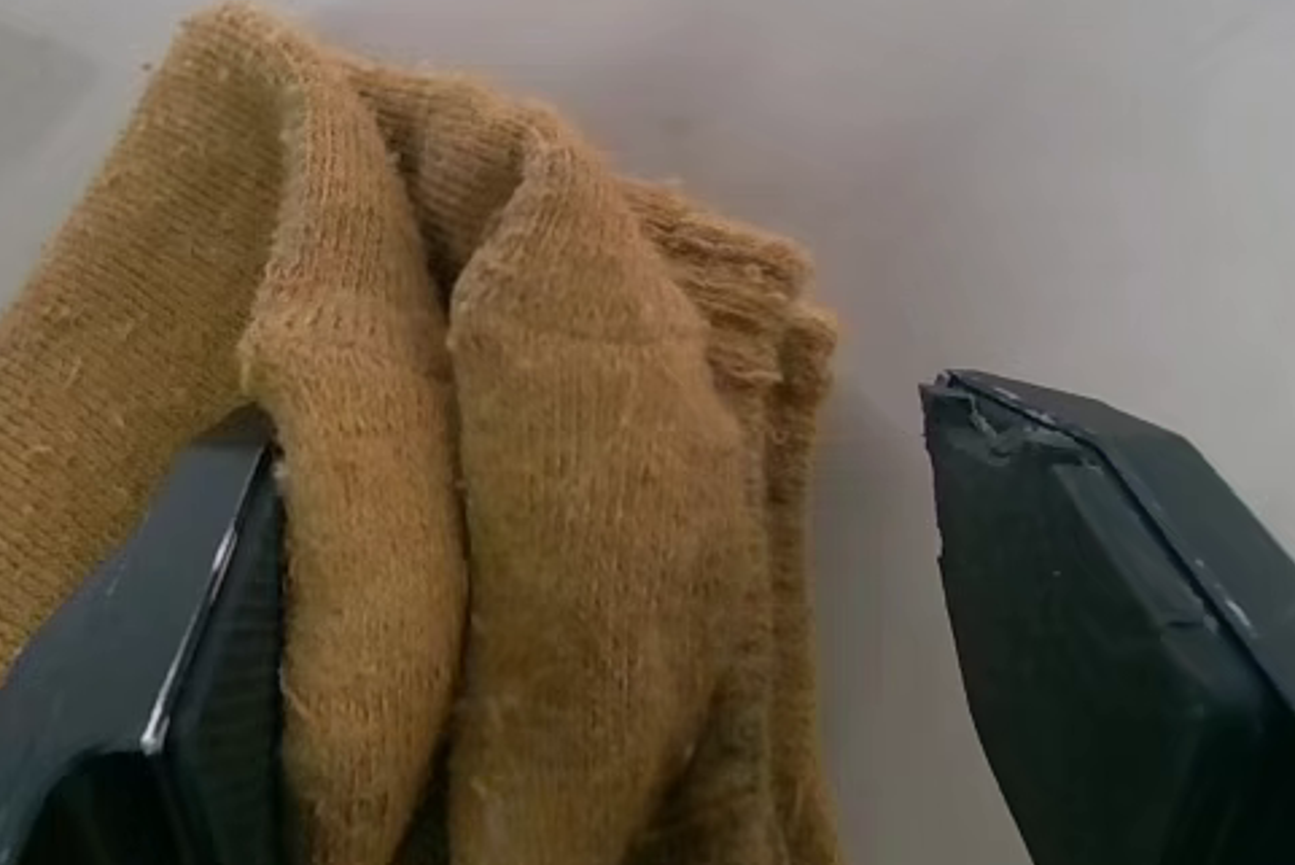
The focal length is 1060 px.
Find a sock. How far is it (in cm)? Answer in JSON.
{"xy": [477, 548], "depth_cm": 7.9}
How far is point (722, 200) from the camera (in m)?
0.12
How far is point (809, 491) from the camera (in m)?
0.10
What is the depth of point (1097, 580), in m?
0.07
